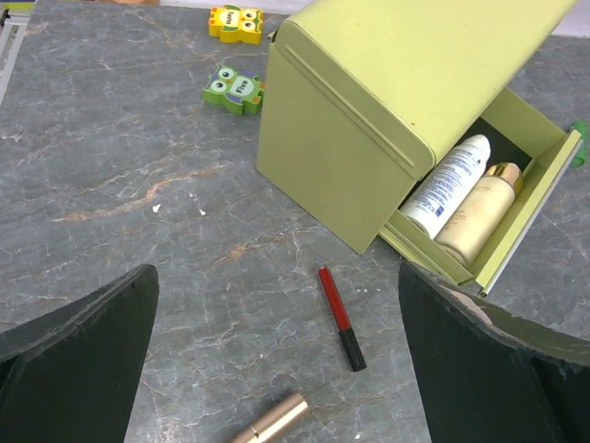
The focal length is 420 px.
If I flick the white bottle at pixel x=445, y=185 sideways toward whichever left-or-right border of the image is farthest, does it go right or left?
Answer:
left
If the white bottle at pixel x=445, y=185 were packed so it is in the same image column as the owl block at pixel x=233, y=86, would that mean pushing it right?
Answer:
no
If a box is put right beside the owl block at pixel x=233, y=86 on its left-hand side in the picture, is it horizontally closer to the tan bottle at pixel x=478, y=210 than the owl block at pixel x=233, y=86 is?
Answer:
no
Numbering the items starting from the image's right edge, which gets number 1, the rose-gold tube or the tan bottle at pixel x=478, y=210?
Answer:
the tan bottle
